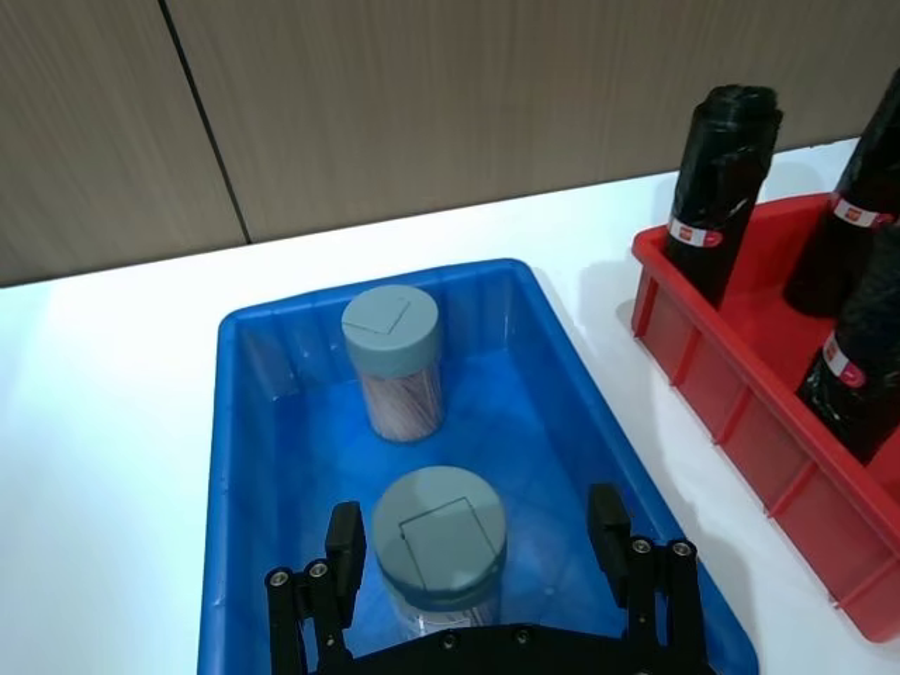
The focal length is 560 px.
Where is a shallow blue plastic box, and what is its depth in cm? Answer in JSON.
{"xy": [529, 425], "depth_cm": 32.0}
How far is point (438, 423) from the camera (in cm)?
31.5
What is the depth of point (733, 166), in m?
0.27
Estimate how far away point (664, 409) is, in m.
0.34
